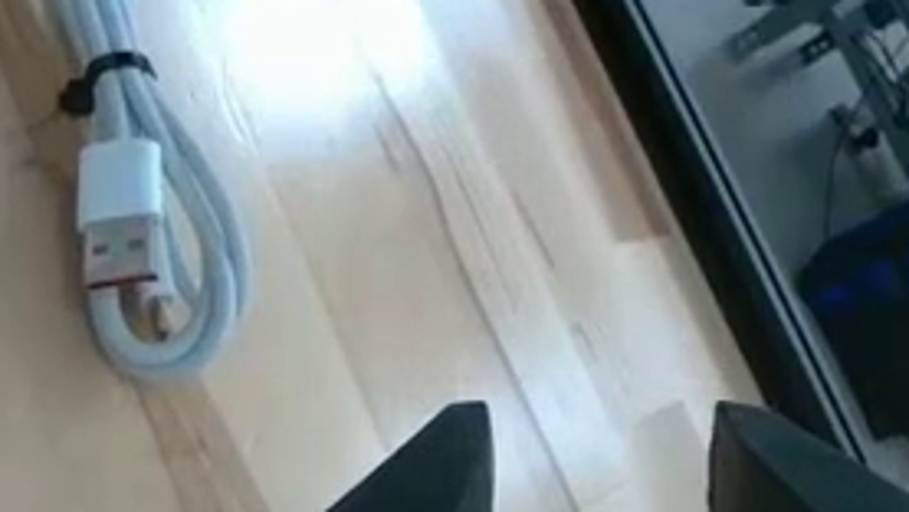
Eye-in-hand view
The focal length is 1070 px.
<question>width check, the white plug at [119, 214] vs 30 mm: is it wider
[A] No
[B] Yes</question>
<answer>[A] No</answer>
